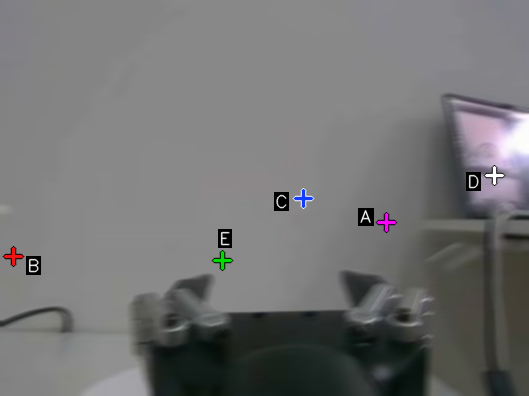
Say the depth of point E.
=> The picture puts point E at a depth of 618 millimetres.
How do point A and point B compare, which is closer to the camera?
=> Looking at point A and point B, the camera sits closer to point B.
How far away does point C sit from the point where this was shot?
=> The distance between the lens and point C is 660 millimetres.
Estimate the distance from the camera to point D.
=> The depth of point D is 666 millimetres.
